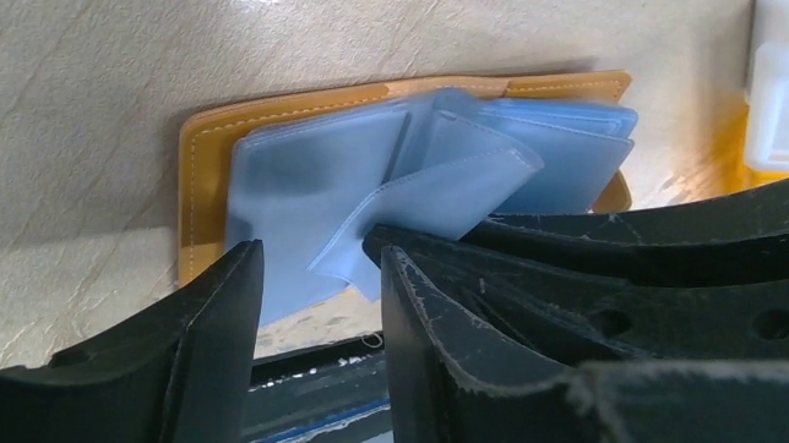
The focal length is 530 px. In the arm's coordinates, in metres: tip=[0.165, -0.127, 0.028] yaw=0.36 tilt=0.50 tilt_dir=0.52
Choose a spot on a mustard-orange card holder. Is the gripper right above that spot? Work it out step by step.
Mustard-orange card holder: pixel (201, 190)
Where the gripper would land: (296, 215)
Error right in the picture ≈ -0.025 m
Error up in the picture ≈ 0.020 m
Picture right, in the arm's axes = (cos(yaw), sin(yaw)) = (cos(0.36), sin(0.36)) = (0.936, 0.352)
Picture up, in the arm's axes = (-sin(yaw), cos(yaw)) = (-0.352, 0.936)
Move = error right × picture right + error up × picture up = -0.025 × (0.936, 0.352) + 0.020 × (-0.352, 0.936) = (-0.030, 0.010) m
Target = tip + move = (0.165, -0.127) + (-0.030, 0.010) = (0.135, -0.117) m
Length of the move = √((-0.030)² + 0.010²) = 0.032 m
Lined up (within 0.02 m)? 0.032 ≥ 0.02, so no
